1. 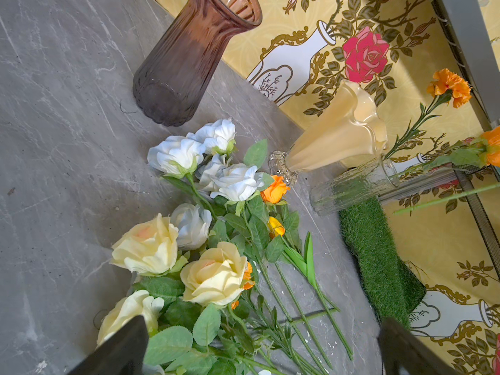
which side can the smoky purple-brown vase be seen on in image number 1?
Left

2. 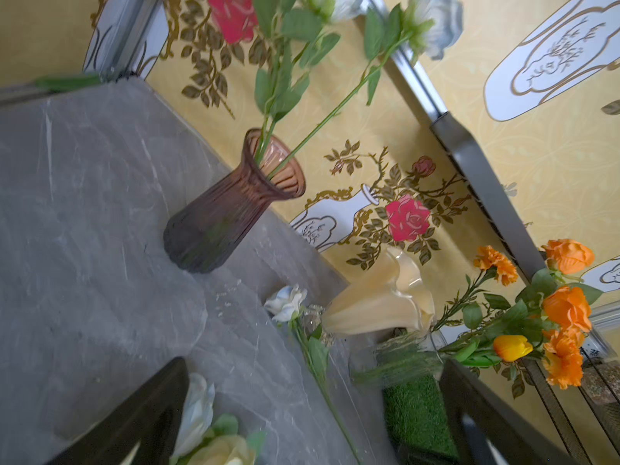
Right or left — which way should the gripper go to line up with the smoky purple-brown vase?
Left

